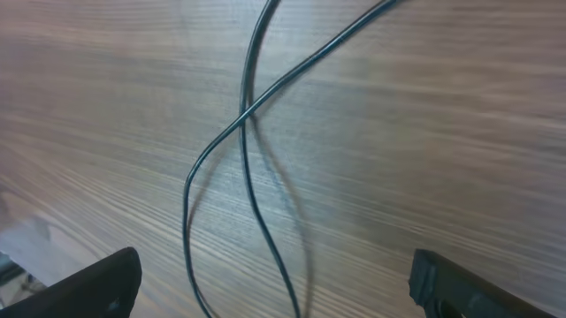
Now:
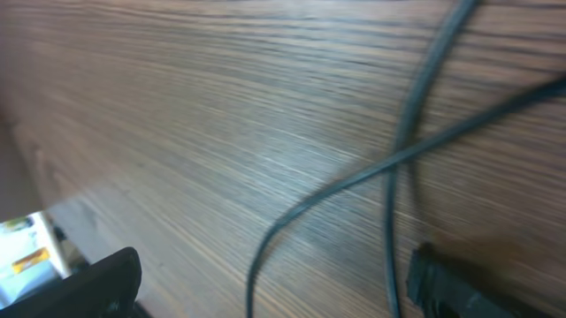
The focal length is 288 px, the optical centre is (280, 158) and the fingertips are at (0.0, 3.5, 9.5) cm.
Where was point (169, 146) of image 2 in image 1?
[115, 141]
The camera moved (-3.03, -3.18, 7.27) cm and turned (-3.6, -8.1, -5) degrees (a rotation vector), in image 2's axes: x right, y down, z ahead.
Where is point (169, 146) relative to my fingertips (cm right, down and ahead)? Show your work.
Match in image 1: (115, 141)
Lens distortion: small
With the camera's turn undone = (115, 141) rotated by (3.6, 8.1, 5) degrees = (167, 113)
Disparity in y = 113 - 146 = -33 px
Pixels from centre = 113 - 158 = -45 px
Depth = (focal length × move down - pixels from centre × move ahead) / disparity = (288 × (-3.18) - (-45) × 7.27) / (-33) = (-915.84 - (-327.15)) / (-33) = -588.69 / (-33) = 17.8 cm
Right of the camera = (x - centre x) × depth / focal length = (169 - 280) × 17.8 / 288 = -6.9 cm
Down from the camera = (y - centre y) × depth / focal length = (146 - 158) × 17.8 / 288 = -0.7 cm
Offset = (right, down, depth) - fingertips = (-6.9, -0.7, 17.8) - (0.0, 3.5, 9.5) = (-6.9, -4.2, 8.3) cm
Between the fingers? no
